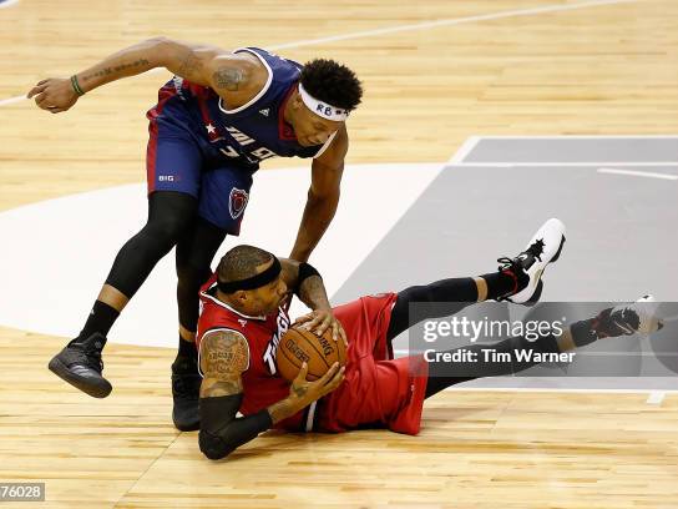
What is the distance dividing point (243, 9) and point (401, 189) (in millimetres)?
14217

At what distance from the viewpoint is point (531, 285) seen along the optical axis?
581 inches

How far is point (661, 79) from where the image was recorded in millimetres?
26351

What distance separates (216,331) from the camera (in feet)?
40.1

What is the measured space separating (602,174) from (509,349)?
7507 millimetres

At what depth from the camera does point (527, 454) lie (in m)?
12.2

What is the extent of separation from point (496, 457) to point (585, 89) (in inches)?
551

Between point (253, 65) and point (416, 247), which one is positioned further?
point (416, 247)

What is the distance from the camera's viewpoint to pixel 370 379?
12723mm

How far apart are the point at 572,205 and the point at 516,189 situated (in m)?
0.92

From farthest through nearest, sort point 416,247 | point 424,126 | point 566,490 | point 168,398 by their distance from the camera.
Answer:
point 424,126 → point 416,247 → point 168,398 → point 566,490

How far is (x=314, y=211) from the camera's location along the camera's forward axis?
1403 cm

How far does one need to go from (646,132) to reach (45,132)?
4.75m

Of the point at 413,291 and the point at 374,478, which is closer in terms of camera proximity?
the point at 374,478

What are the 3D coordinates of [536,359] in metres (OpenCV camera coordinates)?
(0.86, 0.46, 13.62)

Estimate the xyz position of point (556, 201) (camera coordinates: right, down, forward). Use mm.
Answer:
(1359, -331, 19602)

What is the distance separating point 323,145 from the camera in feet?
43.5

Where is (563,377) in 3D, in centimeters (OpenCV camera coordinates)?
(101, 55, 1402)

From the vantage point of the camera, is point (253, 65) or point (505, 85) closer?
point (253, 65)

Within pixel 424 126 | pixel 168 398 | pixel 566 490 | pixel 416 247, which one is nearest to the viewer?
pixel 566 490

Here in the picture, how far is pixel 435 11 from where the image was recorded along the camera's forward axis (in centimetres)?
3368

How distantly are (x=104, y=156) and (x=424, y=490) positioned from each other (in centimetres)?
1149

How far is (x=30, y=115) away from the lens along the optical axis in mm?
25616
